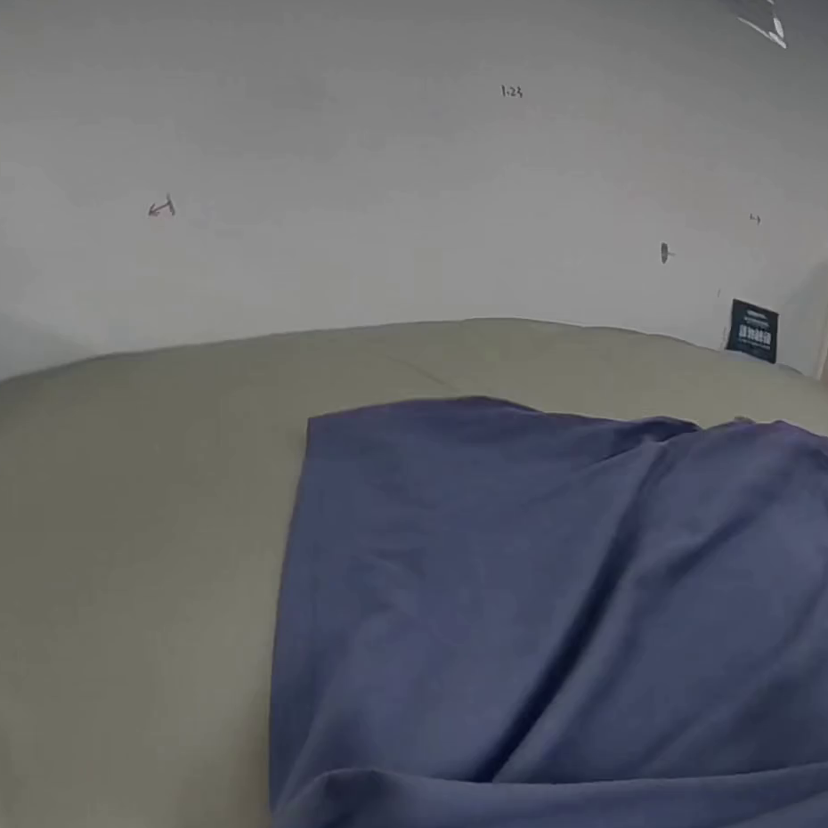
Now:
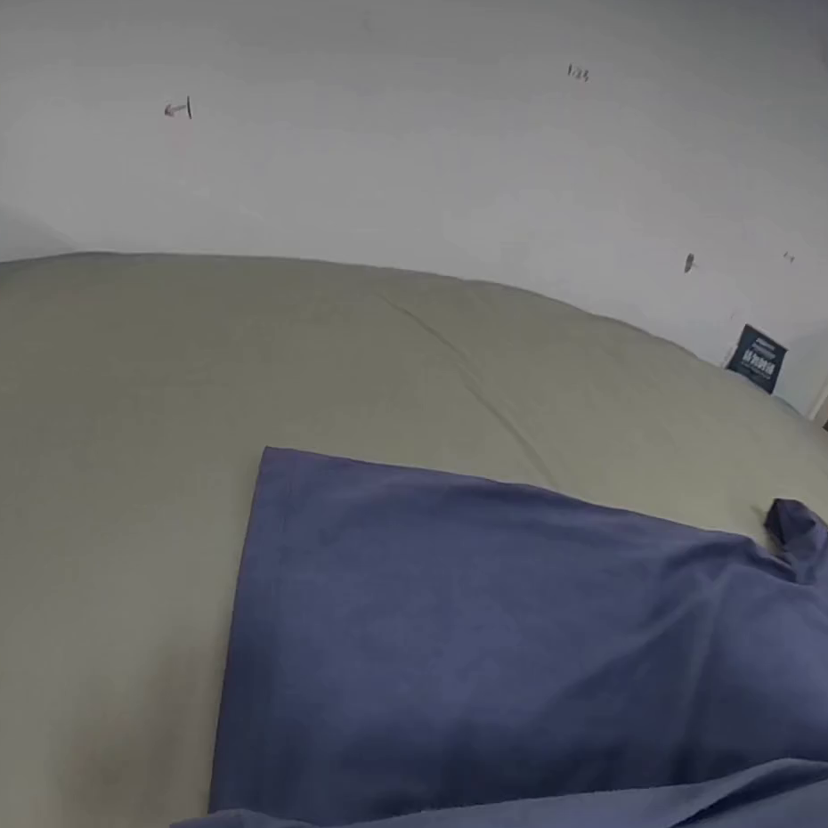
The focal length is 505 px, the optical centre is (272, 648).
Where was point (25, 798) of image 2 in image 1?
[92, 818]
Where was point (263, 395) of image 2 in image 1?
[283, 451]
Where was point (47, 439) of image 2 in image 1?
[92, 515]
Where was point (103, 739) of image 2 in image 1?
[164, 758]
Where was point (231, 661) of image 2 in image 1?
[278, 675]
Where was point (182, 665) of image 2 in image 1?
[233, 685]
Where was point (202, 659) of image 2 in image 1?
[251, 678]
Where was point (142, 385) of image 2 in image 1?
[173, 459]
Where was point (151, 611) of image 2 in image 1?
[201, 644]
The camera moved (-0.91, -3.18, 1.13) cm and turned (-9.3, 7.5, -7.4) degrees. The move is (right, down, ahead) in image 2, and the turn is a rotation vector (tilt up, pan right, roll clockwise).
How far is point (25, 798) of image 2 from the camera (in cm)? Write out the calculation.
Same point in image 1: (92, 818)
Lens distortion: too large to triangulate
Depth by eye ~ 18.1 cm
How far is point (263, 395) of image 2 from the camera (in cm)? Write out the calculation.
Same point in image 1: (283, 451)
Lens distortion: too large to triangulate
Depth by eye ~ 34.6 cm
